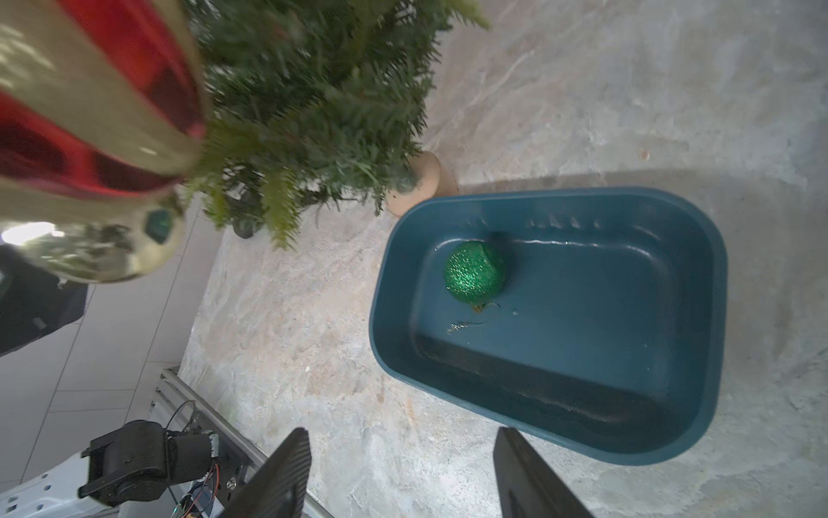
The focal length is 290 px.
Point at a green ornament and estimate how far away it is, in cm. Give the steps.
Pixel: (472, 272)
Edges: (452, 295), (496, 251)
Size in the image = sqrt((496 - 452)**2 + (295 - 251)**2) = 62 px
True size ~ 5.6 cm
Depth = focal length * true size / size in the image = 290 * 5.6 / 62 = 26.2 cm
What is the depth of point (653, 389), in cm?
21.4
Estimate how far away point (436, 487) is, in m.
0.282
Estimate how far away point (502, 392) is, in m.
0.264
